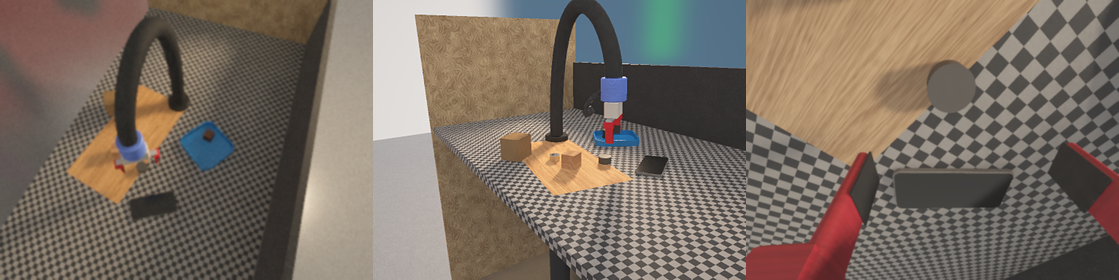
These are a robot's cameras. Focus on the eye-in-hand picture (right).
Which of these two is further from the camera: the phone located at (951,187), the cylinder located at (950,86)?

the phone

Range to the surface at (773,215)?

about 24.2 cm

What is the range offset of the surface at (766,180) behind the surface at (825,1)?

about 9.1 cm

